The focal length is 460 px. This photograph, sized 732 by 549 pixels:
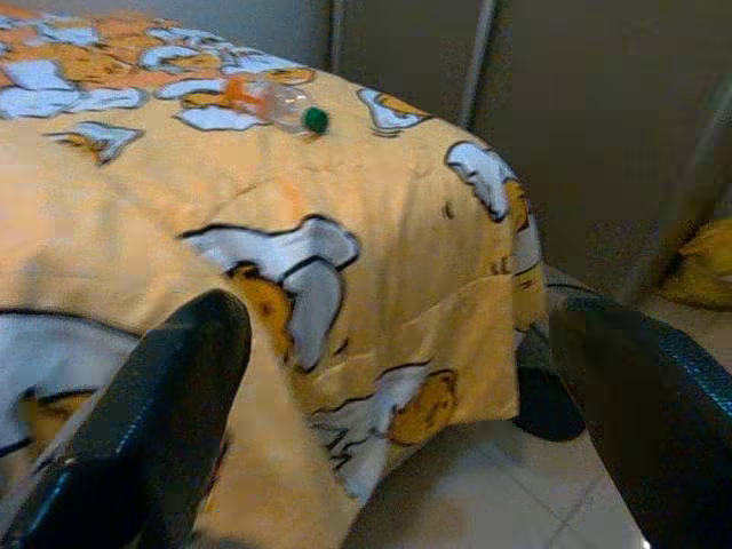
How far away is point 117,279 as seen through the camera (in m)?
0.332

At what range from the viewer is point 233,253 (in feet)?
1.336

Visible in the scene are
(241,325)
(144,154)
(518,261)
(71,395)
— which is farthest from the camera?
(518,261)

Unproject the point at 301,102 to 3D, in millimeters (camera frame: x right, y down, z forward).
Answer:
(-82, -215, 582)

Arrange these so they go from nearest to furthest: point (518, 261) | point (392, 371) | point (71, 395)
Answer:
point (71, 395)
point (392, 371)
point (518, 261)

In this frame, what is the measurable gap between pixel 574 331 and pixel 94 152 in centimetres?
52.0

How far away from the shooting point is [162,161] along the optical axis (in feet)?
1.564

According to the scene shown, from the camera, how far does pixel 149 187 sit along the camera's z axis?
1.412 feet

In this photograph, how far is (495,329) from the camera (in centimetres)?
66.4

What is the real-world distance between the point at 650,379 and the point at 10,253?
382 millimetres

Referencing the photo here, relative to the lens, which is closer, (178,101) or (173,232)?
(173,232)

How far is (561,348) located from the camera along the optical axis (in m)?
0.101

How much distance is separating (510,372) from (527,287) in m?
0.165

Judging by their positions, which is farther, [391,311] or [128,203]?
[391,311]

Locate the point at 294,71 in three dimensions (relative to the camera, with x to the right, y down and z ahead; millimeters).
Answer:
(-131, -364, 834)

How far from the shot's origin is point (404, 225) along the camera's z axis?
52.5 centimetres

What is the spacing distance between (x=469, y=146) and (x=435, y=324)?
0.825 feet

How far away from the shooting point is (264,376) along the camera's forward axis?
1.207 feet

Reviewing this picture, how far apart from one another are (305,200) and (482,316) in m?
0.319

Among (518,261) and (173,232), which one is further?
(518,261)

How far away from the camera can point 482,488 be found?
883 mm

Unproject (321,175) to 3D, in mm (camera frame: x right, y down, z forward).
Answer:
(-49, -106, 508)
